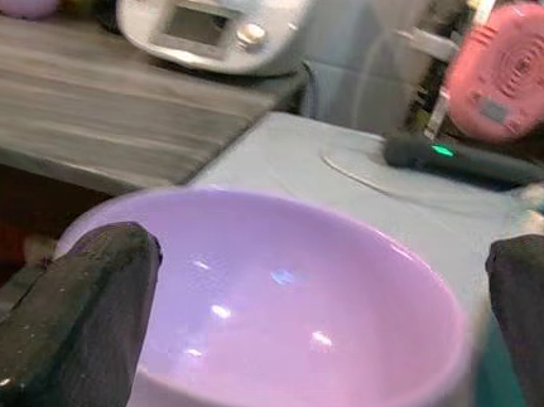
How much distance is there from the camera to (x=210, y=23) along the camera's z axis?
0.76m

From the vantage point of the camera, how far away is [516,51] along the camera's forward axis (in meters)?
0.56

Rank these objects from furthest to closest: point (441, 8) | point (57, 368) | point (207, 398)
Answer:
1. point (441, 8)
2. point (207, 398)
3. point (57, 368)

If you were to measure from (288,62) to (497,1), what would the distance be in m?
0.34

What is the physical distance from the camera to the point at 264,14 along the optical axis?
29.62 inches

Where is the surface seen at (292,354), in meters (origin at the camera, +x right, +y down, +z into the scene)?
(0.009, 0.069, 0.230)

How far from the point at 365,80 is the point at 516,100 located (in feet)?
1.53

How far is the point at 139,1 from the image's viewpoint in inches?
30.85

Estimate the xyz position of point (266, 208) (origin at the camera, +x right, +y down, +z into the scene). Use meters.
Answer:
(-0.003, 0.002, 0.247)

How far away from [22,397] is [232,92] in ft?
2.22

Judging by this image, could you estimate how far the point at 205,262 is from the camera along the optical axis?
23.4 centimetres

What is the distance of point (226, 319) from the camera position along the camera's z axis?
23.7 cm

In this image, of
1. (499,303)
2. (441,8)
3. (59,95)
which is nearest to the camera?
(499,303)

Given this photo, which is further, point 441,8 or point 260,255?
point 441,8

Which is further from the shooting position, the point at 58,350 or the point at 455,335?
the point at 455,335

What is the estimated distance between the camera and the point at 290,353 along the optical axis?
23.1 cm

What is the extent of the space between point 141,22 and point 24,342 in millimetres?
785

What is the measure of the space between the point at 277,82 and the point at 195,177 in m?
0.43

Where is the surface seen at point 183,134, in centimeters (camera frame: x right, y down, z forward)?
(-8.8, -6.8, 50.8)

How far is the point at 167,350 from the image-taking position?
21.9 centimetres

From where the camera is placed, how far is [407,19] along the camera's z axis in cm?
96.1

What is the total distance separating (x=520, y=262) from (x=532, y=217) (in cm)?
10.0

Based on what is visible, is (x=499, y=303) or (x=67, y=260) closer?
(x=67, y=260)
